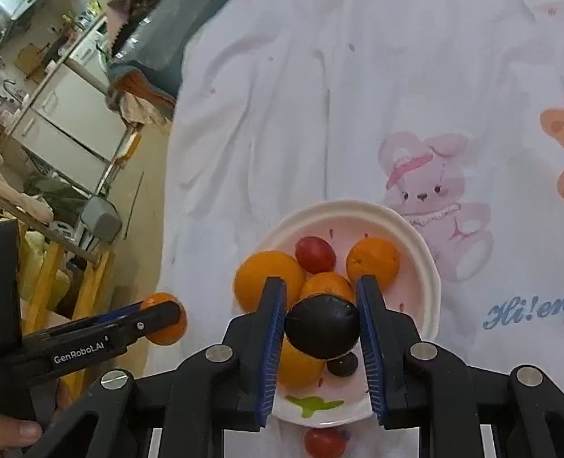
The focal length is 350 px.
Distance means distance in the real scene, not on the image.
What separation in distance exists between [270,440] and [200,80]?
1.575ft

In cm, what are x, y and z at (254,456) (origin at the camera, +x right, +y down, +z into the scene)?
(-3.0, 20.5, 26.9)

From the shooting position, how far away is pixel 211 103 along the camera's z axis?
0.488 m

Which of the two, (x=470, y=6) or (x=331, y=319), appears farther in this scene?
(x=470, y=6)

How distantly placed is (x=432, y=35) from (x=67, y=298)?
1978 mm

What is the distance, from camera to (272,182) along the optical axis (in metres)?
0.395

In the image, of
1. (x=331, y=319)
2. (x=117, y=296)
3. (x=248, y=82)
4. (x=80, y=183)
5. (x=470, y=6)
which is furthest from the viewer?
(x=80, y=183)

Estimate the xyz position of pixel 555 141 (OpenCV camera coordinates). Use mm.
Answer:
(218, -67, 214)

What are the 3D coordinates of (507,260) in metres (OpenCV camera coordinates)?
(0.160, 0.026, 0.215)

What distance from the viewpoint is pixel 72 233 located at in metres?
2.049

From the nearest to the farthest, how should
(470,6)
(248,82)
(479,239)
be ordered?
(479,239), (470,6), (248,82)

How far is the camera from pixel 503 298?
20.7cm

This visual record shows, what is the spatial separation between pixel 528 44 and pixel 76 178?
8.382 feet

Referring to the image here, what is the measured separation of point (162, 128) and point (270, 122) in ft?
1.789

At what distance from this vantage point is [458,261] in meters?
0.243

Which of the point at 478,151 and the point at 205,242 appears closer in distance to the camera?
the point at 478,151

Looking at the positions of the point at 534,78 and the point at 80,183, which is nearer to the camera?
the point at 534,78

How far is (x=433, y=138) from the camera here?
0.983ft

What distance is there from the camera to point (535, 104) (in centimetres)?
23.6

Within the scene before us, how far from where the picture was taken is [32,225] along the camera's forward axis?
1200 millimetres

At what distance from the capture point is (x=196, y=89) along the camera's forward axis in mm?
492

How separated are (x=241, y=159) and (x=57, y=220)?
2.125 m

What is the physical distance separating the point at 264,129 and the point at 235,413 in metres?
0.409
